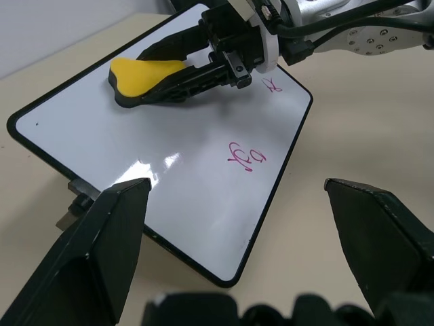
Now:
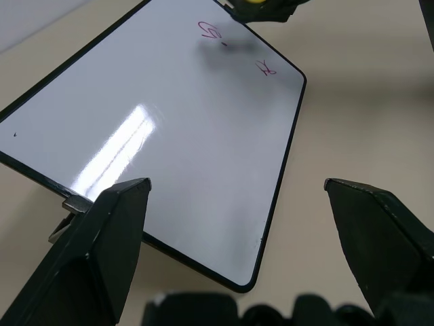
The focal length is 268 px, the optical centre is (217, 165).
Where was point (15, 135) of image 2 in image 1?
[36, 124]
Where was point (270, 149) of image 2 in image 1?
[268, 159]
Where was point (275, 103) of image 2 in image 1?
[278, 117]
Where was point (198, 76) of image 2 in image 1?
hidden
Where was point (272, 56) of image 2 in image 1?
[279, 74]
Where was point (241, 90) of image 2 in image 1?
[245, 103]
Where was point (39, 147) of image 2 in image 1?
[56, 136]
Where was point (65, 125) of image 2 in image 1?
[80, 120]
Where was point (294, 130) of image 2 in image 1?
[295, 143]
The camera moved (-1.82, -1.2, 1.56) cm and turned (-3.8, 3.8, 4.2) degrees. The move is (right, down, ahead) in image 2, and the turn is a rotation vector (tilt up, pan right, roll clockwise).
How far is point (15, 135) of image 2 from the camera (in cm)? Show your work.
Same point in image 1: (36, 124)
Lens distortion: small
With the camera's turn undone = (36, 124) rotated by (3.8, -3.8, -4.2) degrees = (3, 118)
Disparity in y = 118 - 135 = -17 px
Pixels from centre = 118 - 165 = -47 px
Depth = (focal length · move down - pixels from centre · move ahead) / disparity = (268 · (-1.2) - (-47) · 1.56) / (-17) = (-321.6 - (-73.32)) / (-17) = -248.28 / (-17) = 14.6 cm
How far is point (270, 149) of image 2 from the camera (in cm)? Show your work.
Same point in image 1: (268, 159)
Lens distortion: small
With the camera's turn undone = (268, 159) rotated by (3.8, -3.8, -4.2) degrees = (249, 138)
Disparity in x = 249 - 270 = -21 px
Pixels from centre = 249 - 217 = 32 px
Depth = (focal length · move right - pixels from centre · move ahead) / disparity = (268 · (-1.82) - 32 · 1.56) / (-21) = (-487.76 - 49.92) / (-21) = -537.68 / (-21) = 25.6 cm
